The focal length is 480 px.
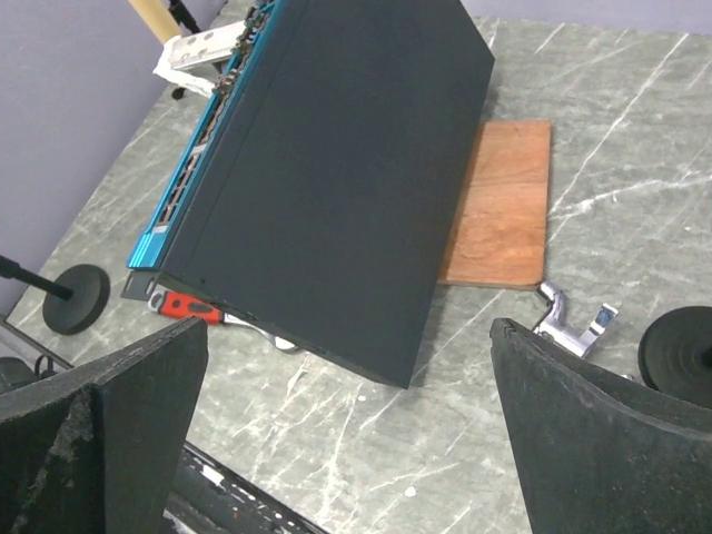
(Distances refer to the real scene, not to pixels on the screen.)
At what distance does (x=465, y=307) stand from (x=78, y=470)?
48.2cm

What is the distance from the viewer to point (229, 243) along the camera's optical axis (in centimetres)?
33.5

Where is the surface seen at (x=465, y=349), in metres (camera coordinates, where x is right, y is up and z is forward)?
(0.118, -0.089, 0.516)

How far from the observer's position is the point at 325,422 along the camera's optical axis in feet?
1.751

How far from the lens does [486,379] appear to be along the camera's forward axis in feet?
1.632

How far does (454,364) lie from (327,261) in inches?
7.91

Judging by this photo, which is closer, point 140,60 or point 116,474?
point 116,474

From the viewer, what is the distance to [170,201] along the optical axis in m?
0.336

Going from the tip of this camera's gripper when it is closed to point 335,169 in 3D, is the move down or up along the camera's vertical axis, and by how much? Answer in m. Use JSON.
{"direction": "up", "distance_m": 0.101}

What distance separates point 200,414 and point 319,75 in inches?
16.43

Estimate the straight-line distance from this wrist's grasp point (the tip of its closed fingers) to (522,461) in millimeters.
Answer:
62

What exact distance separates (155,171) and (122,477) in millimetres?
771

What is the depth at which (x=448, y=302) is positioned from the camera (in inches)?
21.45

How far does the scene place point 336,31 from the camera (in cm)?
41.0

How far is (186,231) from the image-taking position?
312mm

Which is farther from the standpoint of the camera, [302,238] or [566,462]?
[302,238]

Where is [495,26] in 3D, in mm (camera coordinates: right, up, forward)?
(202, 349, 690)

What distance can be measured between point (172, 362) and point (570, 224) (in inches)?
19.99

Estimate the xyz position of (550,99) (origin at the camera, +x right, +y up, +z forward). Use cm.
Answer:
(24.9, 21.5, 61.1)

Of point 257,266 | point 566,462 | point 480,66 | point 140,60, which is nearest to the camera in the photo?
point 566,462

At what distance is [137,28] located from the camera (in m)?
0.844

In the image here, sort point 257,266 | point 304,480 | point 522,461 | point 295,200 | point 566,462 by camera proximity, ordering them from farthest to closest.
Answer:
point 304,480
point 295,200
point 257,266
point 522,461
point 566,462

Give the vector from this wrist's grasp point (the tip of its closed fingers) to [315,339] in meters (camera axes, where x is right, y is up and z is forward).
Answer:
(-0.030, -0.041, 0.245)

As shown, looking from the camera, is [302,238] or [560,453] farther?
[302,238]

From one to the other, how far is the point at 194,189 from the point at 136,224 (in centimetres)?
49.7

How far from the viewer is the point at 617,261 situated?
0.503 meters

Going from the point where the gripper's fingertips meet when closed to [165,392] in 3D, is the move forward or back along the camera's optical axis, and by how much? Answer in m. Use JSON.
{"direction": "back", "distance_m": 0.029}
